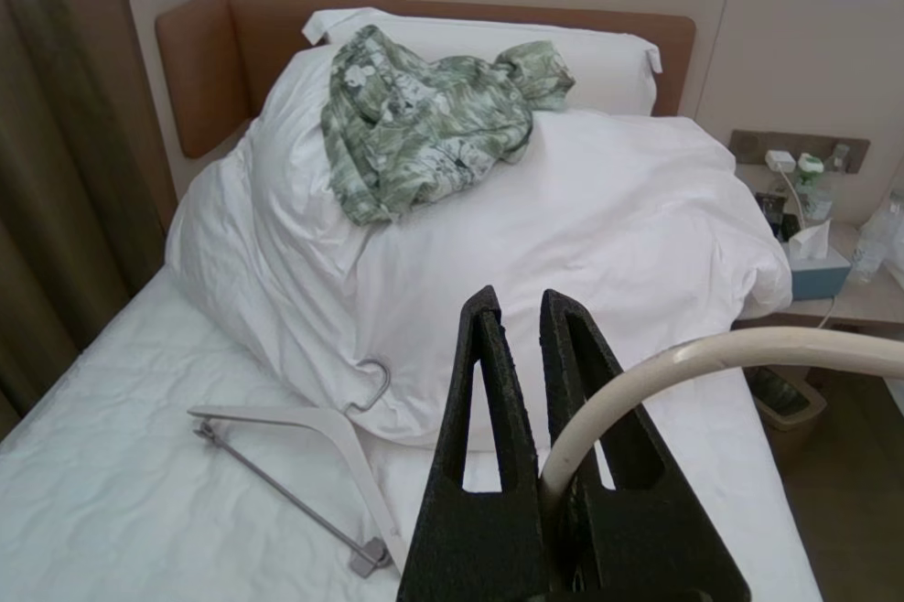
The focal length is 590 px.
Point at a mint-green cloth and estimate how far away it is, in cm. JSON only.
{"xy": [425, 120], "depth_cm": 85.8}
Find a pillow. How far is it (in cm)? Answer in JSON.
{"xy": [535, 238], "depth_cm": 86.5}
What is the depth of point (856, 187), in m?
1.576
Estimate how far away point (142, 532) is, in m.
0.787
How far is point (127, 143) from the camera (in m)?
1.654
